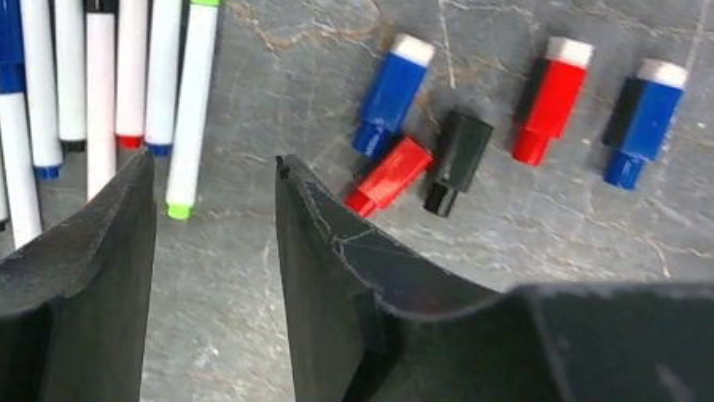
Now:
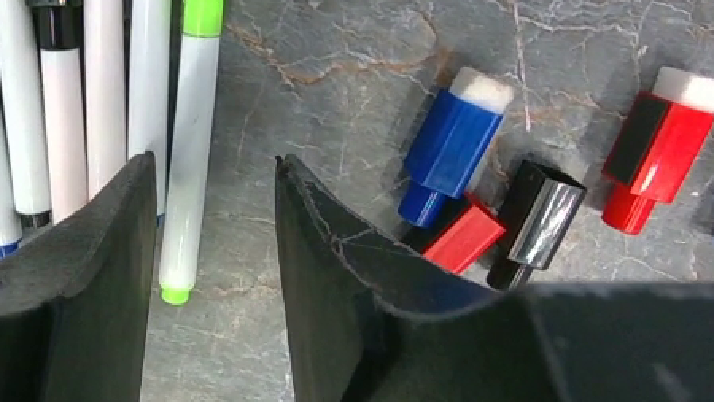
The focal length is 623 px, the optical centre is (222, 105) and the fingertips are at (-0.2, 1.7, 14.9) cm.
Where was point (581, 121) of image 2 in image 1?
[493, 80]
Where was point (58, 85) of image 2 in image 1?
[97, 40]
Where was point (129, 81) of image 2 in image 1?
[150, 38]
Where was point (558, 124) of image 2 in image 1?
[476, 82]
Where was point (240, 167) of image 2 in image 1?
[231, 112]
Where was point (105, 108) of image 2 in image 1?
[131, 58]
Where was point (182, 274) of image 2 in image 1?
[184, 194]
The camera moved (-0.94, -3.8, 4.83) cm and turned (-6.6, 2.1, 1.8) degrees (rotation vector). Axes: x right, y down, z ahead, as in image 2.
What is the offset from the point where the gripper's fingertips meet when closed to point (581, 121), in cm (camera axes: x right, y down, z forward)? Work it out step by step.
In image 1: (493, 80)
Lens distortion: small
With the camera's turn undone = (493, 80) rotated by (6.6, -2.1, -1.8) degrees = (467, 0)
Shift in y = 0 - 121 = -121 px
Pixels from centre = 0 - 105 = -105 px
Depth = (focal length * move down - pixels from centre * move ahead) / shift = (623 * (-3.8) - (-105) * 4.83) / (-121) = (-2367.4 - (-507.15)) / (-121) = -1860.25 / (-121) = 15.4 cm
Right of the camera = (x - centre x) * depth / focal length = (581 - 222) * 15.4 / 623 = 8.9 cm
Down from the camera = (y - centre y) * depth / focal length = (121 - 105) * 15.4 / 623 = 0.4 cm
Offset = (right, down, depth) - fingertips = (8.9, 0.4, 15.4) - (-0.2, 1.7, 14.9) = (9.1, -1.3, 0.5) cm
Would closing now pinch that exact spot? no
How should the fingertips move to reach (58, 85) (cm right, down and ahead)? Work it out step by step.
In image 1: (97, 40)
Lens distortion: small
With the camera's turn undone = (97, 40) rotated by (6.6, -2.1, -1.8) degrees = (67, -30)
Shift in y = -30 - 85 = -115 px
Pixels from centre = -30 - 105 = -135 px
Depth = (focal length * move down - pixels from centre * move ahead) / shift = (623 * (-3.8) - (-135) * 4.83) / (-115) = (-2367.4 - (-652.05)) / (-115) = -1715.35 / (-115) = 14.9 cm
Right of the camera = (x - centre x) * depth / focal length = (58 - 222) * 14.9 / 623 = -3.9 cm
Down from the camera = (y - centre y) * depth / focal length = (85 - 105) * 14.9 / 623 = -0.5 cm
Offset = (right, down, depth) - fingertips = (-3.9, -0.5, 14.9) - (-0.2, 1.7, 14.9) = (-3.7, -2.2, 0.0) cm
Would closing now pinch that exact spot? no
